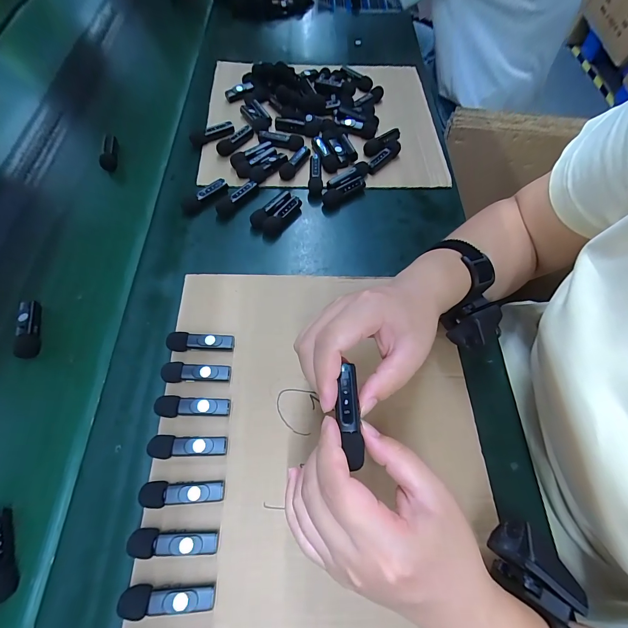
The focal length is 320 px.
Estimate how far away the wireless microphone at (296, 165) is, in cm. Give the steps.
Edge pixels: (306, 146), (281, 179)
True size across the line of sight ≈ 5.7 cm
Size in the image = √((306 − 281)² + (179 − 146)²) = 41 px
Distance from the camera = focal length × true size / size in the image = 320 × 5.7 / 41 = 44.5 cm
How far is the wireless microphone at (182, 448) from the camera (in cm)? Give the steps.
Edge pixels: (146, 447), (227, 446)
True size across the line of sight ≈ 7.1 cm
Size in the image = √((227 − 146)² + (447 − 446)²) = 81 px
Distance from the camera = focal length × true size / size in the image = 320 × 7.1 / 81 = 28.0 cm
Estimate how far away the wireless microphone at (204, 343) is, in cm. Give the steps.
Edge pixels: (165, 341), (234, 341)
True size across the line of sight ≈ 6.9 cm
Size in the image = 234 − 165 = 69 px
Distance from the camera = focal length × true size / size in the image = 320 × 6.9 / 69 = 32.0 cm
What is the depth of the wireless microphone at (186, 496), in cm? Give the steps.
Edge pixels: (138, 495), (224, 495)
True size across the line of sight ≈ 7.1 cm
Size in the image = 224 − 138 = 86 px
Distance from the camera = focal length × true size / size in the image = 320 × 7.1 / 86 = 26.4 cm
